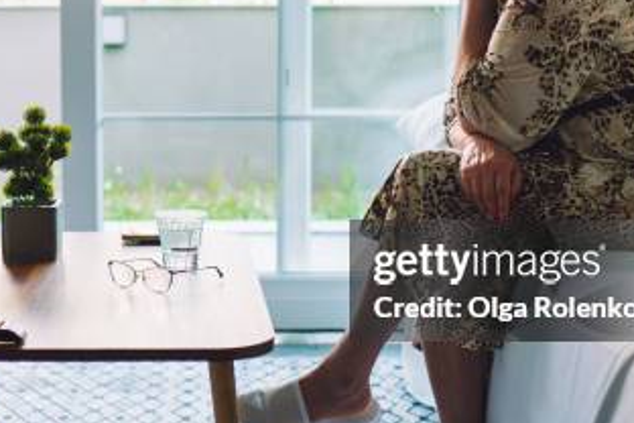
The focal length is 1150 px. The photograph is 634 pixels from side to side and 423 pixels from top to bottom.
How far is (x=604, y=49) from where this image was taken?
6.07ft

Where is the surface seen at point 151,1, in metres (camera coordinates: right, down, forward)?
(-0.48, -0.61, 3.27)

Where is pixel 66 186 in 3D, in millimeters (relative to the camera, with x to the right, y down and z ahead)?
(-730, -73, 3299)

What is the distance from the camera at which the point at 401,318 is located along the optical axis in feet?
6.69

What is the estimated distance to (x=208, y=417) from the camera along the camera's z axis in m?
2.57

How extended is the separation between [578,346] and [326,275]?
172cm

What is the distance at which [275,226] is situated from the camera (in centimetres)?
341

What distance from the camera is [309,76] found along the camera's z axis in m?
3.37

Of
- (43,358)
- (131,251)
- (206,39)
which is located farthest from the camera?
(206,39)

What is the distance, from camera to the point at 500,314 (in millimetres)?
1932

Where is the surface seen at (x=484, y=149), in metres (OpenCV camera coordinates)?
(0.27, -0.10, 1.88)

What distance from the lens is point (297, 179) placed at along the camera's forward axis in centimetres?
339

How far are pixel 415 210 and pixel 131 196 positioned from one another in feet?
5.26

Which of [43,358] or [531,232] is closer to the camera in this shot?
[43,358]

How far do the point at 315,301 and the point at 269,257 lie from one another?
0.20 metres

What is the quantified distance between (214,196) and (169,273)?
1297 millimetres

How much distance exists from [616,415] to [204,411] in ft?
4.17

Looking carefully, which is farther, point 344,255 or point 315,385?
point 344,255

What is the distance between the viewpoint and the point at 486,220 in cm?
192

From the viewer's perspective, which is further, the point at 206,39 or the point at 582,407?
the point at 206,39

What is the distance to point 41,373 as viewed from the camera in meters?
2.90

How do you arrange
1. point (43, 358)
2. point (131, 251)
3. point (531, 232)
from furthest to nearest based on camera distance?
point (131, 251) → point (531, 232) → point (43, 358)

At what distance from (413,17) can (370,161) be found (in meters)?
0.44
